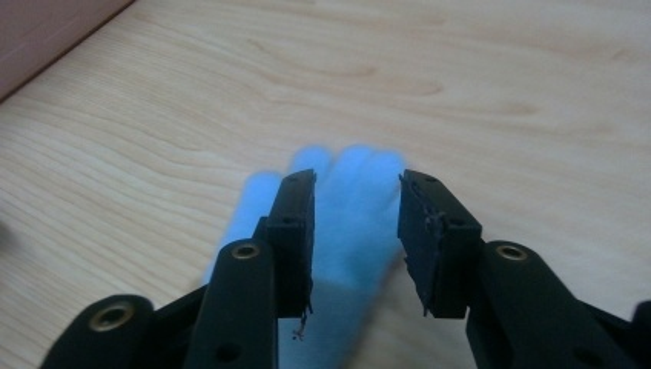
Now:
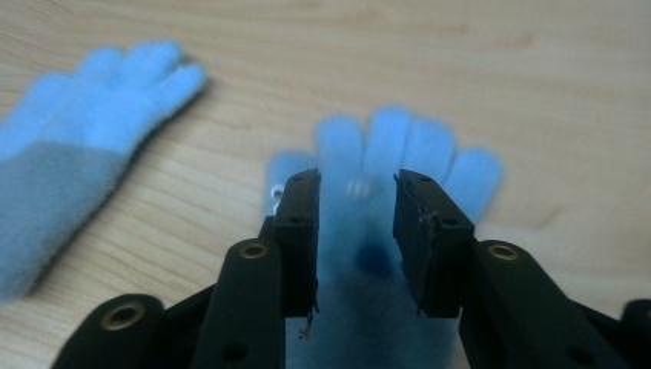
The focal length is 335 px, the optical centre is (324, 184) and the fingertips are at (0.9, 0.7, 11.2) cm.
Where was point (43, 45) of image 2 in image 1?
[244, 133]
